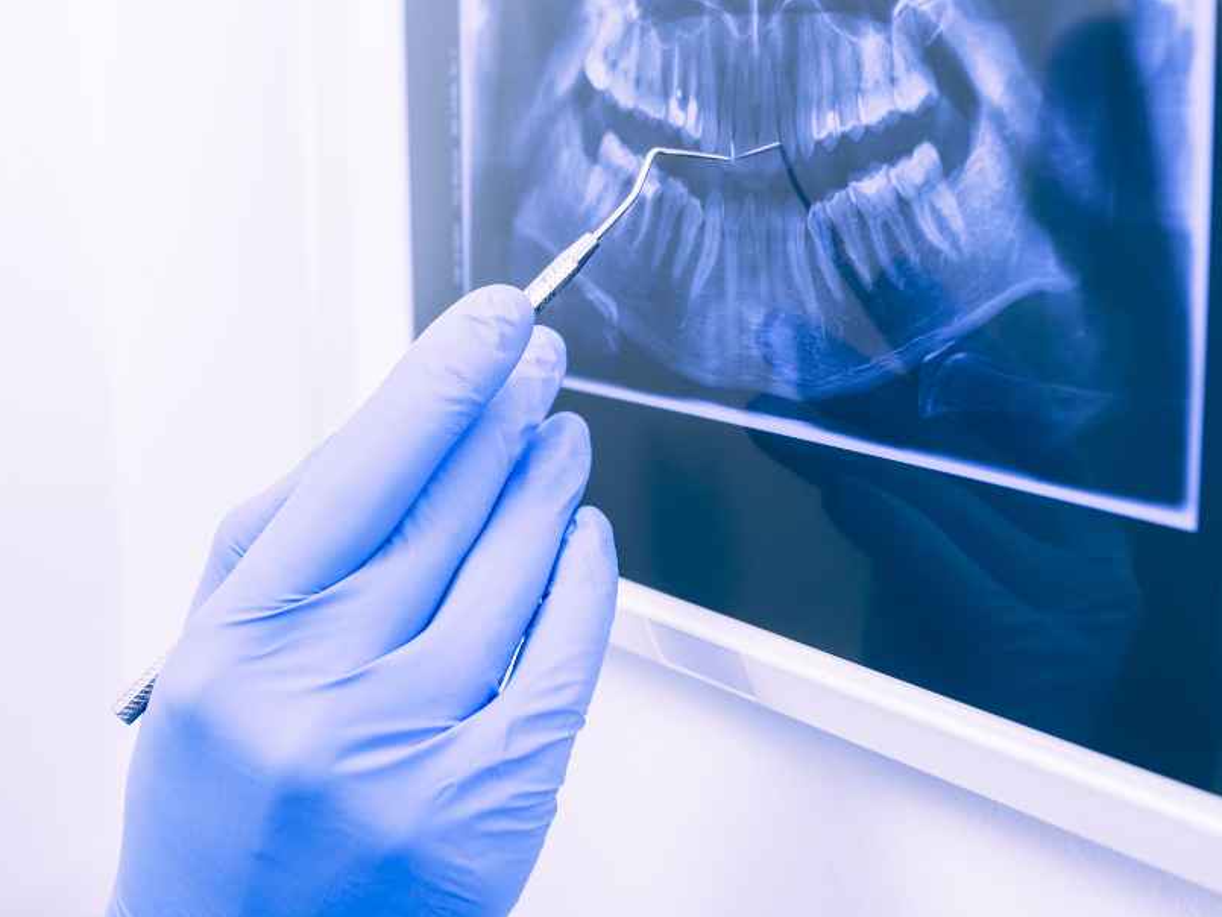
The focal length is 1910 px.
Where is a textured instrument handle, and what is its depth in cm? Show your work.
Position in the image: (535, 298)
Endpoints: (120, 717), (594, 234)
Span in the image = √((594 - 120)² + (717 - 234)²) = 677 px
Physical span ≈ 11.3 cm
Distance from the camera = focal length · physical span / span in the image = 1910 · 11.3 / 677 = 31.9 cm
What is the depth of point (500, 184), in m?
0.375
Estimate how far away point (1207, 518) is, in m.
0.266
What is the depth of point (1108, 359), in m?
0.275
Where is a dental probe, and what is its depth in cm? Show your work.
Position in the image: (539, 302)
Endpoints: (120, 717), (776, 143)
Span in the image = √((776 - 120)² + (717 - 143)²) = 872 px
Physical span ≈ 14.6 cm
Distance from the camera = focal length · physical span / span in the image = 1910 · 14.6 / 872 = 32.0 cm
